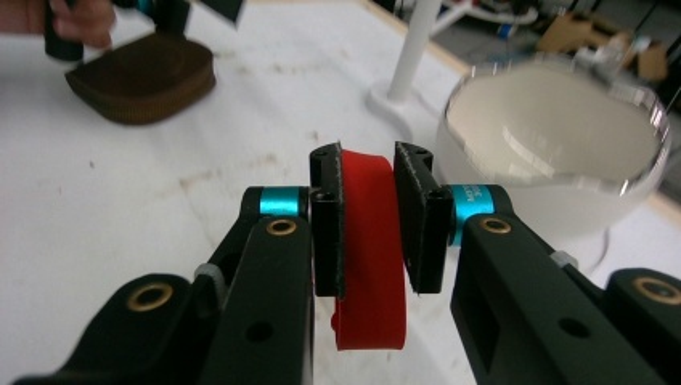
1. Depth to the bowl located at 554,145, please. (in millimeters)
263 mm
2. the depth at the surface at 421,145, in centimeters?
30.6 cm
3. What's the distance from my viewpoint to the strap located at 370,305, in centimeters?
9.8 cm
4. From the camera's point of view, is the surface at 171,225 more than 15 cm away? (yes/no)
yes
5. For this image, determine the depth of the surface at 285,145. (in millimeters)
299 mm
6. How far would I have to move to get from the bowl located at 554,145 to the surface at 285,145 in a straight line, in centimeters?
21.3 cm
